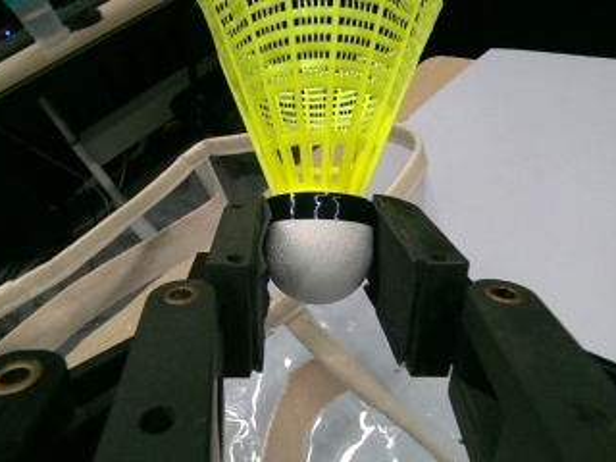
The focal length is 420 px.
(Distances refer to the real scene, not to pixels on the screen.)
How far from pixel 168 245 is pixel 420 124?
1.257 ft

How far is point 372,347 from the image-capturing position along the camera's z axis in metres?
0.340

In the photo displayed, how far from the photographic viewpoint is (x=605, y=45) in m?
0.619

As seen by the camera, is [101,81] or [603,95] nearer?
[603,95]

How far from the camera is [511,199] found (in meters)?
0.410

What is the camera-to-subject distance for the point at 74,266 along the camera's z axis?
0.193 meters

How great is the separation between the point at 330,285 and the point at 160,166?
1.883m

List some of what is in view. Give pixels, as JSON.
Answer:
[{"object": "shuttlecock", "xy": [320, 106]}]

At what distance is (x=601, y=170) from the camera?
405 millimetres

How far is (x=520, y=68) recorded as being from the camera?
55.2cm

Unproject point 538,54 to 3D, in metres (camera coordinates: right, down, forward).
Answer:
(0.304, -0.233, 0.562)

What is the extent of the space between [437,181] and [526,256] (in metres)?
0.124

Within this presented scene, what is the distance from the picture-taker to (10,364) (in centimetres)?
5.8

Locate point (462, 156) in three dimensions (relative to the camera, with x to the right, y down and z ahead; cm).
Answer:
(17.0, -8.2, 46.7)

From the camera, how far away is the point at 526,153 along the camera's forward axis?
17.53 inches

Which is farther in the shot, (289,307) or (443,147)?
(443,147)

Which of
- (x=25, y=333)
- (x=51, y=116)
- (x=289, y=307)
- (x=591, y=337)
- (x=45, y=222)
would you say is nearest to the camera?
(x=289, y=307)

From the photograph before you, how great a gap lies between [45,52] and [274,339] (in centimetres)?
106.6
